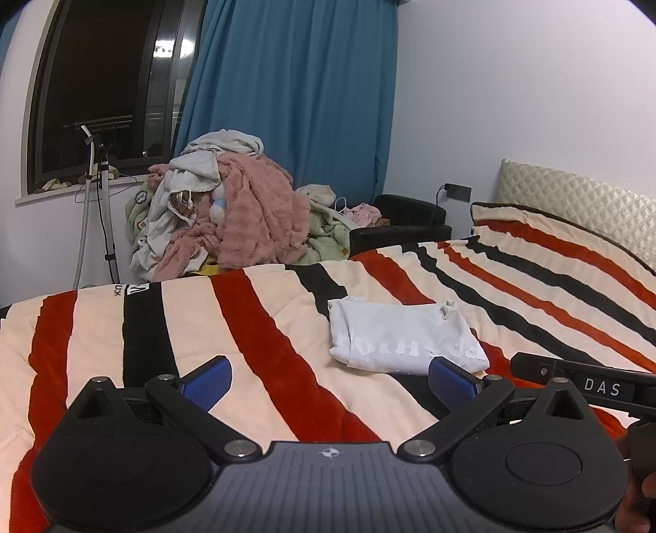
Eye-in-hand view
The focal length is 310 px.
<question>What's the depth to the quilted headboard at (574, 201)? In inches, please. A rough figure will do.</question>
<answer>39 in.</answer>
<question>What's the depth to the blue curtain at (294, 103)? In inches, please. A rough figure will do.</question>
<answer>65 in.</answer>
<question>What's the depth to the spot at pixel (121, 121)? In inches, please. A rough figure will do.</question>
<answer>50 in.</answer>
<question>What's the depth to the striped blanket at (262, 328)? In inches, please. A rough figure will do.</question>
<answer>22 in.</answer>
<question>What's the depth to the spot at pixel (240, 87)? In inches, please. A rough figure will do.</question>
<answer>56 in.</answer>
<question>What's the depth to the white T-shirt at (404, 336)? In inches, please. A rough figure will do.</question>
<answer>21 in.</answer>
